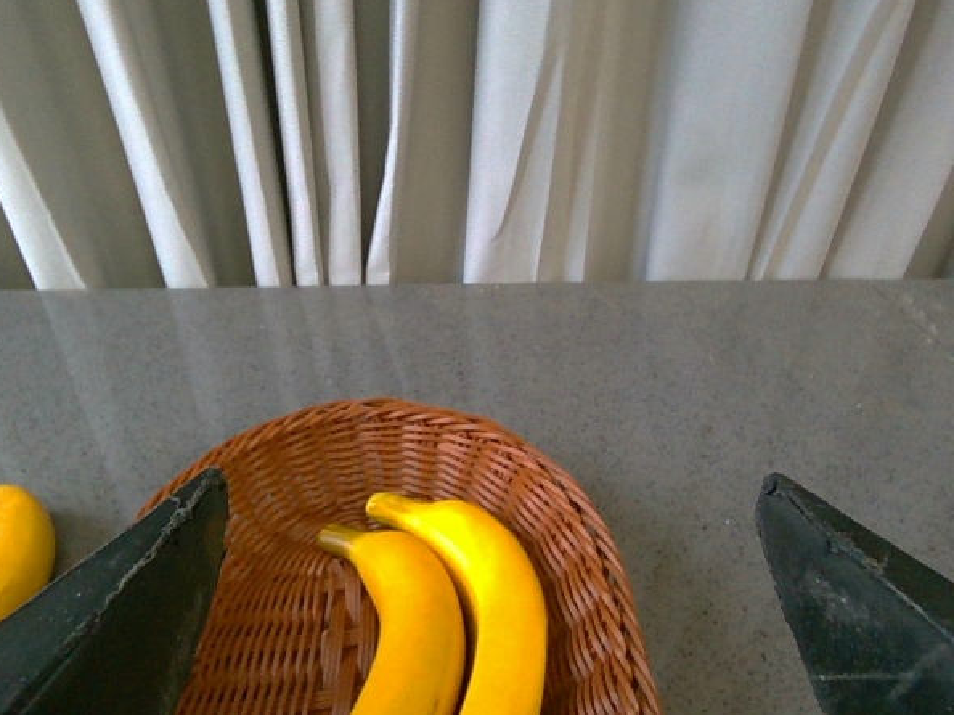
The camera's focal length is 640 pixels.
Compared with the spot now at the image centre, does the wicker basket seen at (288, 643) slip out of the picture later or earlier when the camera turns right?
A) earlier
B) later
A
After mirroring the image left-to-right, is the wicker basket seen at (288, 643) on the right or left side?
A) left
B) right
B
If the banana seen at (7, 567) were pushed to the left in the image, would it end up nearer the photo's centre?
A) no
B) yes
A
